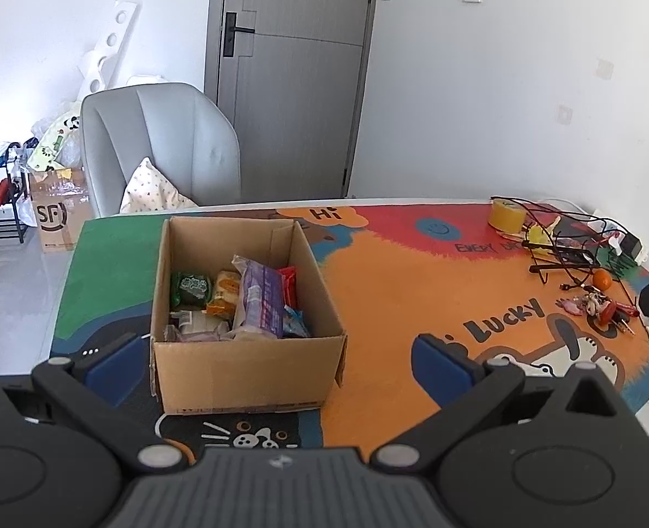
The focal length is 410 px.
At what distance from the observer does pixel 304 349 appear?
0.316 metres

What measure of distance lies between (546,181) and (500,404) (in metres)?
1.261

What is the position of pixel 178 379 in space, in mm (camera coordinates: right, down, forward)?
(-115, 94, 304)

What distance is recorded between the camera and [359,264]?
62.1 centimetres

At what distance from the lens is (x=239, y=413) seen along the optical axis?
1.174 feet

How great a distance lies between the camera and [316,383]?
343 millimetres

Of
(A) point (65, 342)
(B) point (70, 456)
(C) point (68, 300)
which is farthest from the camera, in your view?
(C) point (68, 300)

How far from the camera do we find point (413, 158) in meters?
1.788

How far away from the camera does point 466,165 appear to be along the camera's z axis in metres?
1.459

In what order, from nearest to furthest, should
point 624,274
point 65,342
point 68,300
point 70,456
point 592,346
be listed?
point 70,456 → point 65,342 → point 68,300 → point 592,346 → point 624,274

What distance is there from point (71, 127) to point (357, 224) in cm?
140.4

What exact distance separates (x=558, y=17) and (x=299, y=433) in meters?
1.296

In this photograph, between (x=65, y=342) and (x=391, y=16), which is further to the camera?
(x=391, y=16)

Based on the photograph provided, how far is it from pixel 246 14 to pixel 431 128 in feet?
3.488

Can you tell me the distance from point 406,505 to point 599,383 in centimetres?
6.1

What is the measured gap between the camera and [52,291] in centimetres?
146.6

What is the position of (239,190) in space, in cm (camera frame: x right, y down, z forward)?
(-24.6, -21.4, 115.8)

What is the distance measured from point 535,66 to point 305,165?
4.837 ft

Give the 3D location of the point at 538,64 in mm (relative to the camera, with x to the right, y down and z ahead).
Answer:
(700, -611, 1052)

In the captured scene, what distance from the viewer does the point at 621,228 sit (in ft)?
2.583

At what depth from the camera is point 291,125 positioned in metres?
2.131

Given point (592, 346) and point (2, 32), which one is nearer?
point (592, 346)

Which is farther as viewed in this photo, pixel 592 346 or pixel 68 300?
pixel 592 346
